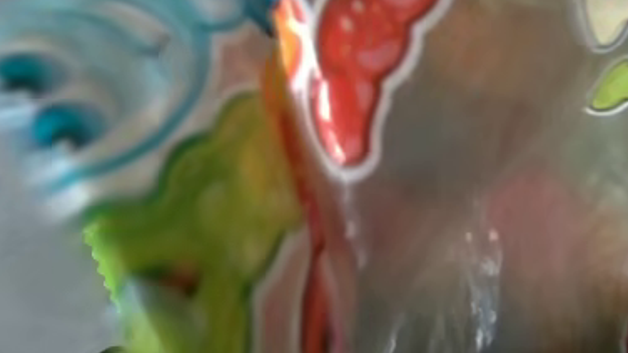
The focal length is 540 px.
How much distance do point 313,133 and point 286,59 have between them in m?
0.017

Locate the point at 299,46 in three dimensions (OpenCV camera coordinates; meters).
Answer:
(-0.003, -0.027, 0.116)

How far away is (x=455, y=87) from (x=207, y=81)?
0.166 feet

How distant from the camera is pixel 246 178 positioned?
0.105 meters

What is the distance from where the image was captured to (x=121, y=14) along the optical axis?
0.119 meters

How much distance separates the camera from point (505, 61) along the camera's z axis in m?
0.108

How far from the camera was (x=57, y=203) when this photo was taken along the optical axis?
0.114m

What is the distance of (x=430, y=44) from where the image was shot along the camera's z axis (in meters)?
0.112

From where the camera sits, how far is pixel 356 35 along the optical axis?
0.376ft

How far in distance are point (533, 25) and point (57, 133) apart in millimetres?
100

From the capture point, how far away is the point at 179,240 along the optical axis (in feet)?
0.320

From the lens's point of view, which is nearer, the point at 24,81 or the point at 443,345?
the point at 443,345

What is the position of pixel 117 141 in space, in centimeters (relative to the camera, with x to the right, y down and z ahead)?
(-3.9, -0.7, 11.4)

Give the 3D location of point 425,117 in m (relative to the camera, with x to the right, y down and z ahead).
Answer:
(0.023, -0.012, 0.109)

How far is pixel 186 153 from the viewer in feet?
0.354

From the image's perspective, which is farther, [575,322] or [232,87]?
[232,87]

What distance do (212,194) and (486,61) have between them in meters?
0.061

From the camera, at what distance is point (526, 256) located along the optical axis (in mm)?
92

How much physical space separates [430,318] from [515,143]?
1.52 inches

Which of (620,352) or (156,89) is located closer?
(620,352)

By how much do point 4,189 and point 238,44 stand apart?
5.5cm
